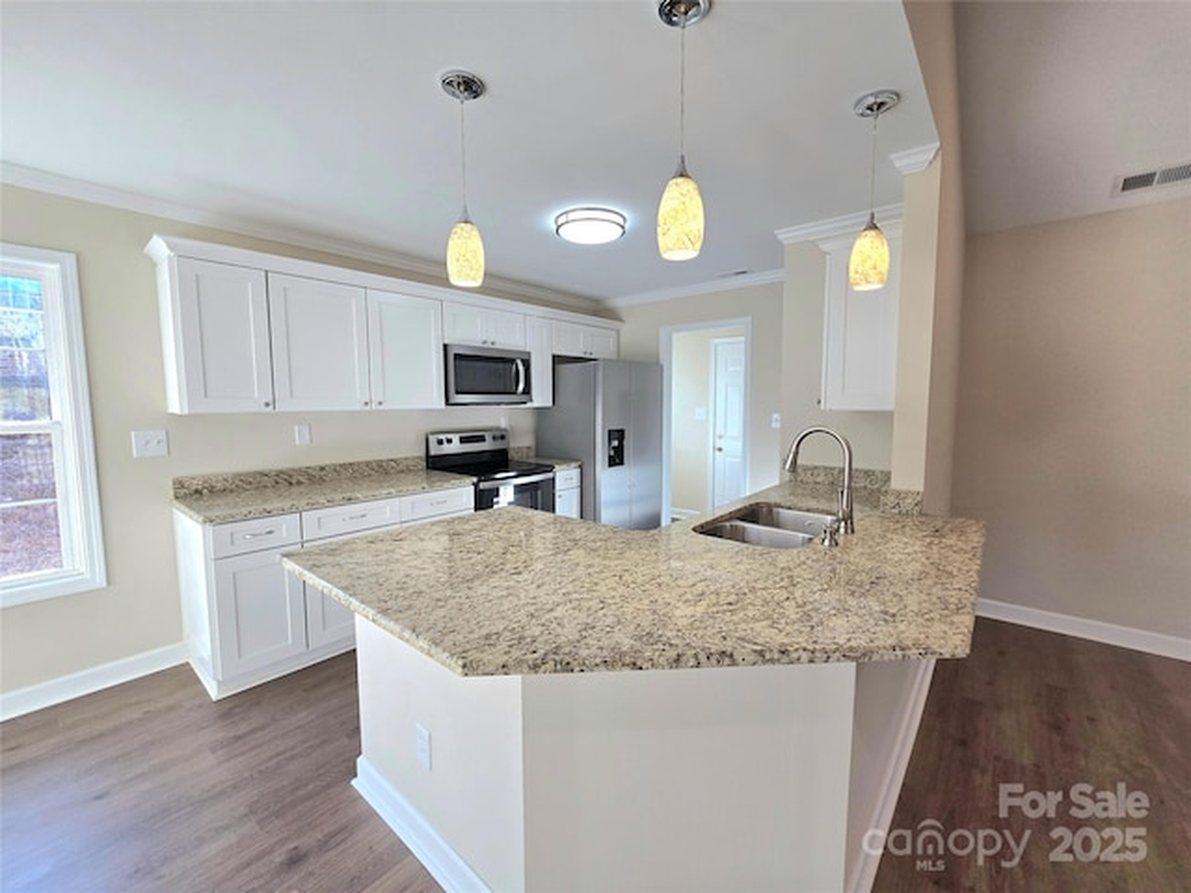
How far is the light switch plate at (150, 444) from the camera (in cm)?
258.4
